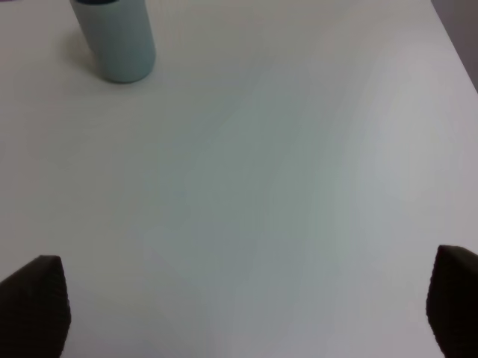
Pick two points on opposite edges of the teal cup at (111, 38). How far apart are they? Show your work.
Real size ≈ 6.3 cm
Edges: (87, 44), (151, 30)
Size in pixels = sqrt((151 - 87)^2 + (44 - 30)^2) = 66 px
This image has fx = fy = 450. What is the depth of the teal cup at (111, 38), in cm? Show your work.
Depth = focal length * real size / size in pixels = 450 * 6.3 / 66 = 43.0 cm
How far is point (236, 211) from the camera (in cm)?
39.6
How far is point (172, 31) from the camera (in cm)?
54.8
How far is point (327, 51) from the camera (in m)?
0.533
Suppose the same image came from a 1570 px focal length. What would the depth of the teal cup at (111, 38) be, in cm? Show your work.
Depth = focal length * real size / size in pixels = 1570 * 6.3 / 66 = 149.9 cm
